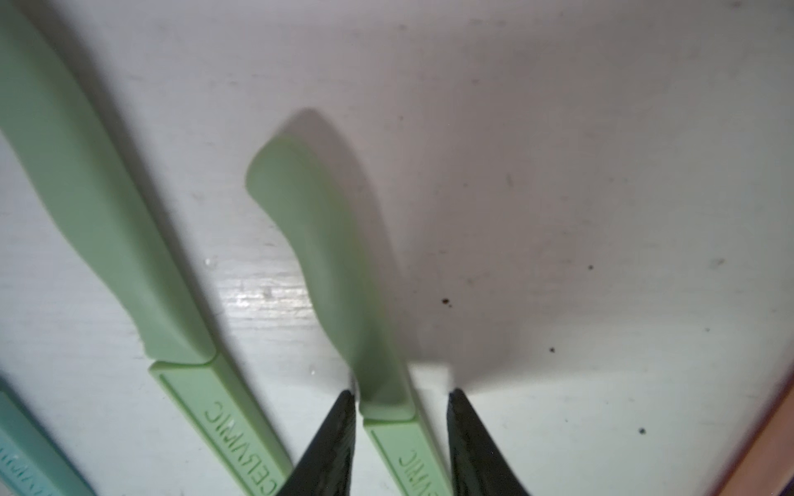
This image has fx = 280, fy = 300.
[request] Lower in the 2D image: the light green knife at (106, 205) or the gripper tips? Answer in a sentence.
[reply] In the 2D image, the gripper tips appear lower than the light green knife at (106, 205).
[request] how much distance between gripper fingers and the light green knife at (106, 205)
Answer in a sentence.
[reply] The light green knife at (106, 205) sits 0.095 meters from the gripper's fingertips.
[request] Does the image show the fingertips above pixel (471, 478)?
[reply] Yes.
